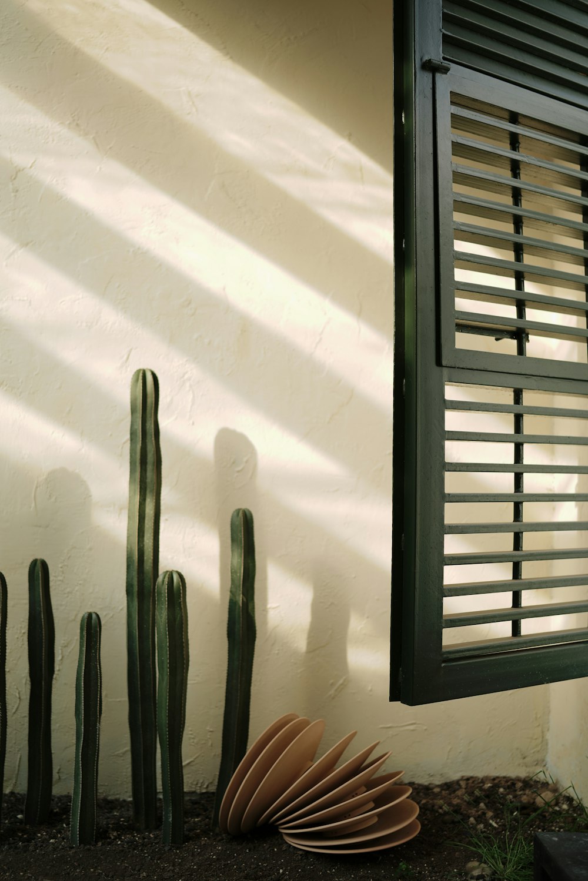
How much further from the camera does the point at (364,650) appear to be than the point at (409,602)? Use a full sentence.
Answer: Taking the point at (409,602) as the reference, the point at (364,650) is farther away by 0.78m.
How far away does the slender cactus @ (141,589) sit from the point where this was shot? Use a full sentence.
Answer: The slender cactus @ (141,589) is at a depth of 2.10m.
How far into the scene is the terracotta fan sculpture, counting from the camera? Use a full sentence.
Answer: The z-distance from the camera to the terracotta fan sculpture is 2.03m.
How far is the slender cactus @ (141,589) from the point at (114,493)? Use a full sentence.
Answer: Between the slender cactus @ (141,589) and the point at (114,493), the distance is 0.32m.
